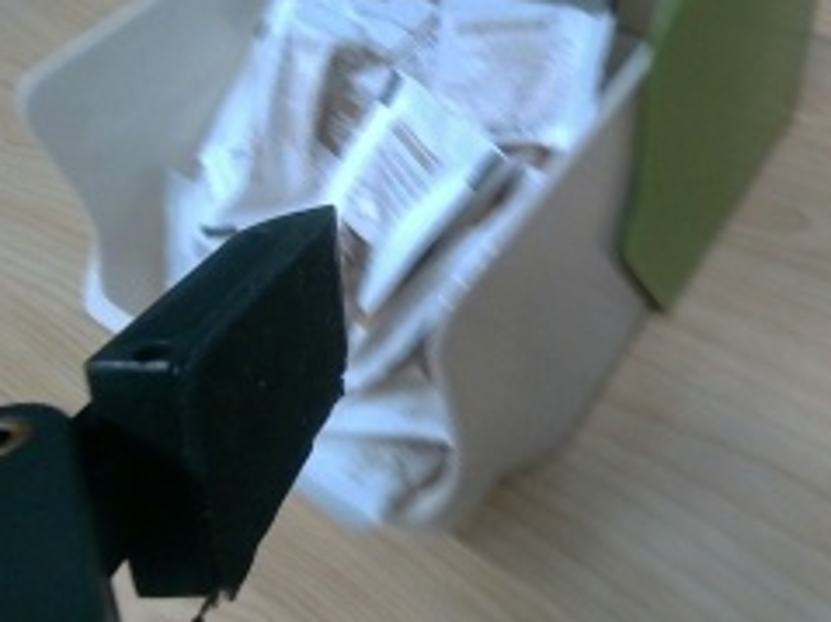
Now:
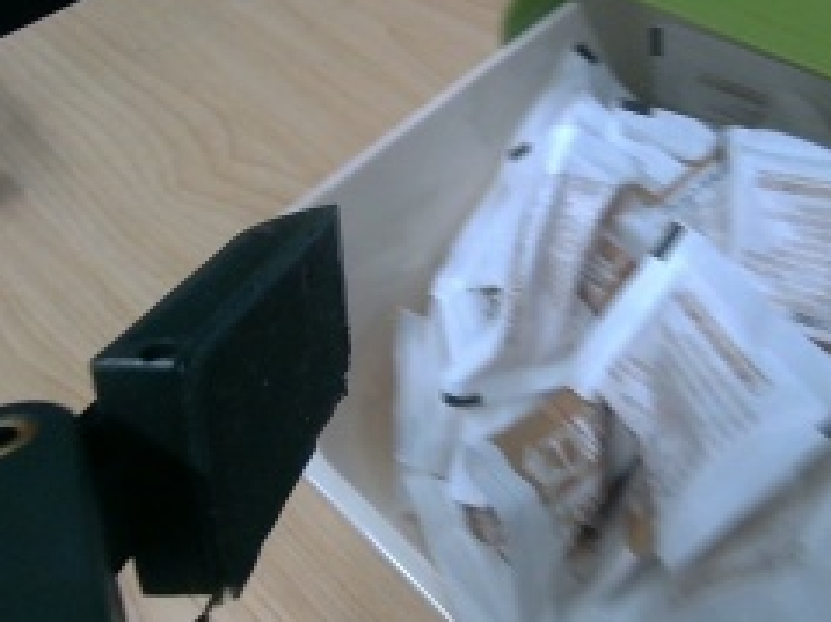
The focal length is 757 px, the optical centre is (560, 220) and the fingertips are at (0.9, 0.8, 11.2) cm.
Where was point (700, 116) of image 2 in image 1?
out of view
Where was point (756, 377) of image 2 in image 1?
[433, 162]
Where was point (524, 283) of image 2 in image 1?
[262, 129]
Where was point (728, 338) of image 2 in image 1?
[422, 144]
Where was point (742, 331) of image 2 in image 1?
[433, 138]
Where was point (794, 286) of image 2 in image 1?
[486, 107]
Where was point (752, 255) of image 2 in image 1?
[452, 86]
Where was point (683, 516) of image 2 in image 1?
[377, 271]
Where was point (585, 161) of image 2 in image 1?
[306, 24]
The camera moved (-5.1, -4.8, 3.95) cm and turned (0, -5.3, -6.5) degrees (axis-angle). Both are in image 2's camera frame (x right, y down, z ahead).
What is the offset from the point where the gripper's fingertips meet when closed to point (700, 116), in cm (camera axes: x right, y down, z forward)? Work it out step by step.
Same point in image 1: out of view, so can't triangulate
Depth by eye ~ 23.2 cm
Right of the camera = (x - centre x) * depth / focal length = (700 - 560) * 23.2 / 757 = 4.3 cm
Down from the camera = (y - centre y) * depth / focal length = (116 - 220) * 23.2 / 757 = -3.2 cm
Offset = (right, down, depth) - fingertips = (4.3, -3.2, 23.2) - (0.9, 0.8, 11.2) = (3.4, -4.0, 12.0) cm
Between the fingers? no
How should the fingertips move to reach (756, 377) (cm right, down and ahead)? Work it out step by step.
Same point in image 1: (433, 162)
Lens distortion: small
Corrected for the turn = (433, 162) rotated by (0, 5.3, 6.5) degrees = (511, 153)
Shift in x = 511 - 756 = -245 px
Pixels from centre = 511 - 560 = -49 px
Depth = (focal length * move right - pixels from centre * move ahead) / shift = (757 * (-5.1) - (-49) * 3.95) / (-245) = (-3860.7 - (-193.55)) / (-245) = -3667.15 / (-245) = 15.0 cm
Right of the camera = (x - centre x) * depth / focal length = (756 - 560) * 15.0 / 757 = 3.9 cm
Down from the camera = (y - centre y) * depth / focal length = (377 - 220) * 15.0 / 757 = 3.1 cm
Offset = (right, down, depth) - fingertips = (3.9, 3.1, 15.0) - (0.9, 0.8, 11.2) = (3.0, 2.3, 3.8) cm
Between the fingers? no
